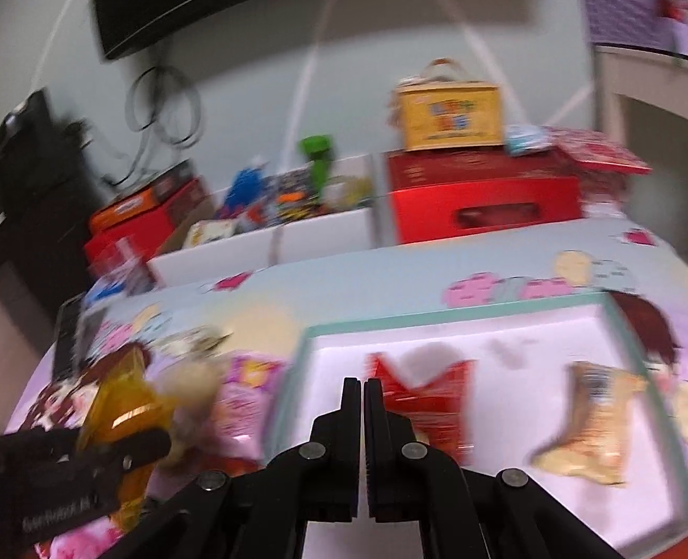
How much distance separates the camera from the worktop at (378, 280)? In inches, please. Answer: 15in
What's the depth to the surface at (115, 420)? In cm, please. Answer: 13cm
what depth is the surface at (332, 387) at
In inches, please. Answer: 11in
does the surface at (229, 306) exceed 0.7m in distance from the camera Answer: no
